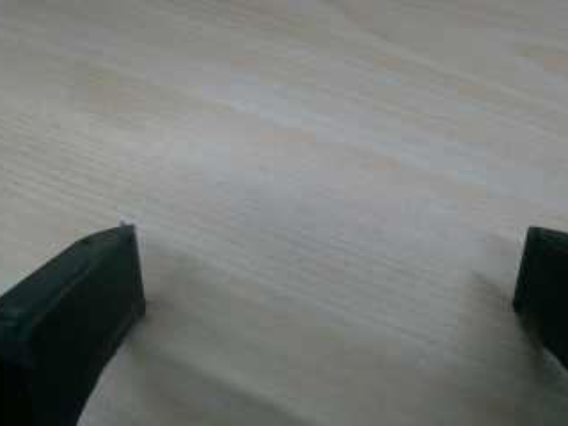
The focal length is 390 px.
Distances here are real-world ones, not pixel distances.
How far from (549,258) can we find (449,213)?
0.04 m

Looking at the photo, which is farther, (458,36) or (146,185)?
(458,36)

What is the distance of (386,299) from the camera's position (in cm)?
9.8

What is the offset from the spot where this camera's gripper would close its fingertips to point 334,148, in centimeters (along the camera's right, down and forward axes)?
(0.4, -2.7, 0.8)

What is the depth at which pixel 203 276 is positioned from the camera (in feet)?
0.33

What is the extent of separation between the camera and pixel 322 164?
0.384 feet

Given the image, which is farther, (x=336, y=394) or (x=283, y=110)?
(x=283, y=110)

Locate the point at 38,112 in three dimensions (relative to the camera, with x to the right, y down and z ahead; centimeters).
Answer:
(-8.1, -3.3, 12.9)

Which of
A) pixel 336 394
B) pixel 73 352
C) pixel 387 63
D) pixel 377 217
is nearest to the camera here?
pixel 73 352

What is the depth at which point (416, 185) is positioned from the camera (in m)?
0.11

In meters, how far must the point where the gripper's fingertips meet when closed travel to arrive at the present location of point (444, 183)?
0.04

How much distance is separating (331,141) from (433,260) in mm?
47

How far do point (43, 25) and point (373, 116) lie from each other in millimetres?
130

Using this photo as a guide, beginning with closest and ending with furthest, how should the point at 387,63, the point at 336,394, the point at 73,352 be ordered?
the point at 73,352
the point at 336,394
the point at 387,63

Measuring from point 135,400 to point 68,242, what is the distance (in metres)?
0.05

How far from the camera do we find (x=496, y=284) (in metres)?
0.10

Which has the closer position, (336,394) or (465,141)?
(336,394)

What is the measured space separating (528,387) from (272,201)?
78 mm

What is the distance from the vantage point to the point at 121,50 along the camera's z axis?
14.2 cm

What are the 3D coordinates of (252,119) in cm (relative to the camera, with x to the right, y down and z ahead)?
(-1.0, -3.0, 12.5)

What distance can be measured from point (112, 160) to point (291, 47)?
74mm

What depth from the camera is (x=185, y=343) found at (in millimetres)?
94

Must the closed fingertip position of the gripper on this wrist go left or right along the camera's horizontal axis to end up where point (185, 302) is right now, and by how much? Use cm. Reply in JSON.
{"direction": "left", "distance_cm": 3.7}

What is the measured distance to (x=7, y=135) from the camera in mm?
124

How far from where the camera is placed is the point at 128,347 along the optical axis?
9.4cm

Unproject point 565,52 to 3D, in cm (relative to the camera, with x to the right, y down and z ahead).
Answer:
(10.3, -5.9, 13.7)

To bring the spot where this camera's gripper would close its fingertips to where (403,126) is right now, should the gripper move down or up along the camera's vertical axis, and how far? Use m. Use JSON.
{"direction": "up", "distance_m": 0.034}
